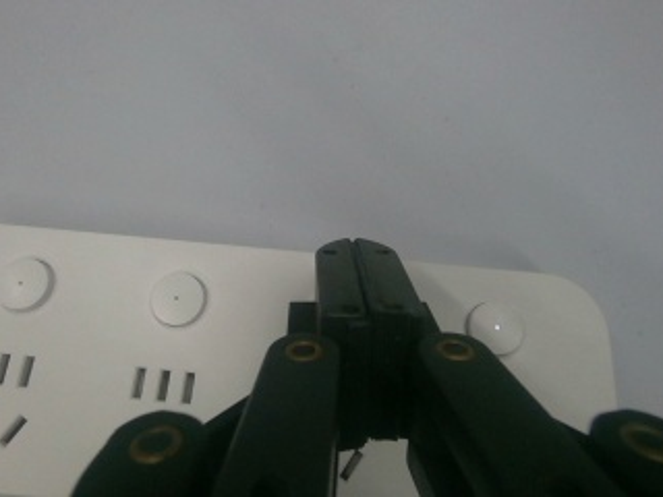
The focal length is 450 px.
Input: Given point (458, 75) and point (216, 276), return the one farther from the camera. Answer in a sentence.
Output: My answer is point (458, 75).
Input: Given point (92, 448) and point (496, 179), return the one farther from the camera. Answer in a sentence.
Output: My answer is point (496, 179).
Input: Given point (622, 48) and point (585, 417), return the one farther from the camera. Answer in a sentence.
Output: My answer is point (622, 48).
Input: I need the actual distance from point (655, 81) to point (216, 276), not the on-screen one. Answer in mm. Tell me briefly.
Output: 188mm
Input: Find the depth of point (655, 81). Answer in mm. Tell me briefly.
Output: Looks like 186mm.
Input: What is the Euclidean distance between point (496, 179) and point (458, 75)? Answer in mm. Answer in a sentence.
Output: My estimate is 46mm.
Input: What is the Euclidean distance between point (622, 48) and point (92, 448)? Answer in mm. Answer in a sentence.
Output: The distance is about 235mm.
